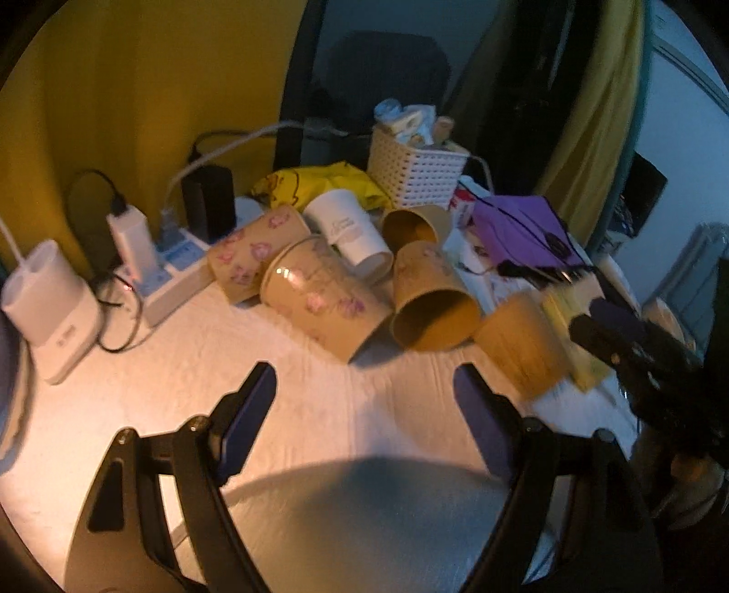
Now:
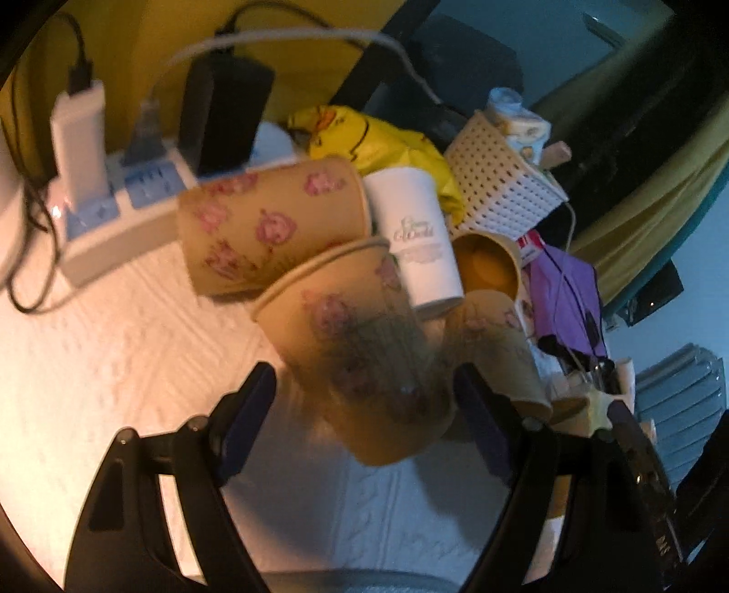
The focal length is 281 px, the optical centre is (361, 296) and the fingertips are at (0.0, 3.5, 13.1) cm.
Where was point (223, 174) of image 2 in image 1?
[224, 236]
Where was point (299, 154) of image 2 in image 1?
[264, 209]
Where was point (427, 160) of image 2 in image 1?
[346, 179]
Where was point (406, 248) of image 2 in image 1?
[339, 237]
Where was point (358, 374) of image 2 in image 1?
[317, 299]
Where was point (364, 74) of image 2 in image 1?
[284, 145]
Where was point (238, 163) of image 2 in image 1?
[230, 229]
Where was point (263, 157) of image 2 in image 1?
[244, 219]
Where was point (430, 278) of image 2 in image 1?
[360, 247]
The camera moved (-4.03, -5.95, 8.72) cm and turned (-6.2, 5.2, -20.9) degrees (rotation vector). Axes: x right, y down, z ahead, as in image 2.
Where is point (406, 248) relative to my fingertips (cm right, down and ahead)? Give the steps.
In image 1: (339, 237)
Lens distortion: small
With the camera's turn undone = (339, 237) rotated by (6.2, -5.2, 20.9) degrees = (342, 196)
Shift in x = 342 - 406 = -64 px
Pixels from centre = 342 - 361 = -19 px
Depth = (focal length × move right - pixels from centre × move ahead) / shift = (281 × (-4.03) - (-19) × 8.72) / (-64) = (-1132.43 - (-165.68)) / (-64) = -966.75 / (-64) = 15.1 cm
Right of the camera = (x - centre x) × depth / focal length = (406 - 361) × 15.1 / 281 = 2.4 cm
Down from the camera = (y - centre y) × depth / focal length = (248 - 296) × 15.1 / 281 = -2.6 cm
From the fingertips = (right, down, depth) - fingertips = (2.4, -2.6, 15.1) - (0.0, 3.5, 13.1) = (2.4, -6.1, 2.0) cm
If I closed now, would that point be between the fingertips? no
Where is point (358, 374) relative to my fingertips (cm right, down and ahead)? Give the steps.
In image 1: (317, 299)
Lens distortion: small
With the camera's turn undone = (317, 299) rotated by (6.2, -5.2, 20.9) degrees = (298, 248)
Shift in y = 248 - 374 = -126 px
Pixels from centre = 248 - 296 = -48 px
Depth = (focal length × move down - pixels from centre × move ahead) / shift = (281 × (-5.95) - (-48) × 8.72) / (-126) = (-1671.95 - (-418.56)) / (-126) = -1253.39 / (-126) = 9.9 cm
Right of the camera = (x - centre x) × depth / focal length = (358 - 361) × 9.9 / 281 = -0.1 cm
Down from the camera = (y - centre y) × depth / focal length = (374 - 296) × 9.9 / 281 = 2.7 cm
From the fingertips = (right, down, depth) - fingertips = (-0.1, 2.7, 9.9) - (0.0, 3.5, 13.1) = (-0.1, -0.8, -3.2) cm
If I closed now, would that point be between the fingertips? maybe
